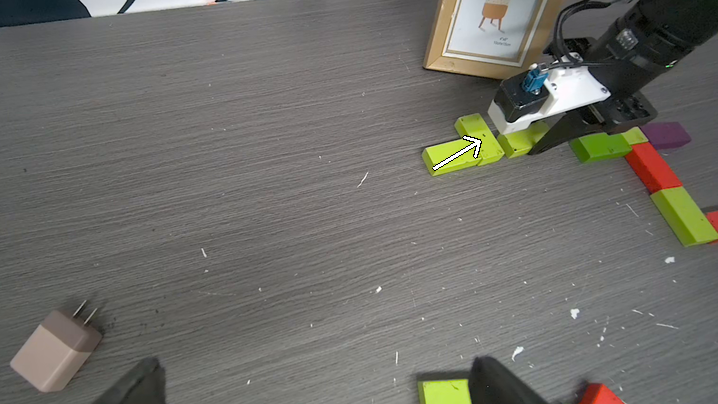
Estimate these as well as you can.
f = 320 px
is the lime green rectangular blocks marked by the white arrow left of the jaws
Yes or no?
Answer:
no
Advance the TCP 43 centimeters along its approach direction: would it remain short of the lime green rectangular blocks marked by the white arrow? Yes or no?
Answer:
no
